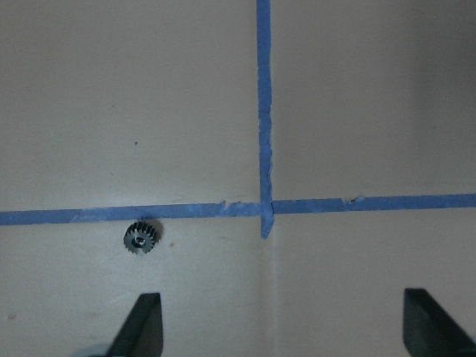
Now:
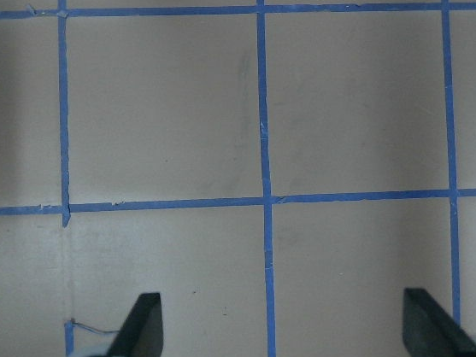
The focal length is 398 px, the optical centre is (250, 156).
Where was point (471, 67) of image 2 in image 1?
out of view
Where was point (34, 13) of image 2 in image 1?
out of view
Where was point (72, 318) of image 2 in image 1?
out of view
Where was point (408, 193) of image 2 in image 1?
out of view
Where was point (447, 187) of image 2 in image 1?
out of view
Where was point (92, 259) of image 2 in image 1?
[203, 282]
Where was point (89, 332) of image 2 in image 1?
out of view
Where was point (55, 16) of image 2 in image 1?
out of view
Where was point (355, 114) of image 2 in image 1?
out of view
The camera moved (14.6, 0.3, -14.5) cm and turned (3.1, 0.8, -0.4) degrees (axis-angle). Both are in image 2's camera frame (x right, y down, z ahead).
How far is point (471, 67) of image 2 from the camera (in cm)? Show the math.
In image 1: out of view, so can't triangulate
Estimated depth ≈ 50.6 cm
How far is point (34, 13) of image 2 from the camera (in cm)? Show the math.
In image 1: out of view, so can't triangulate
Estimated depth ≈ 48.2 cm
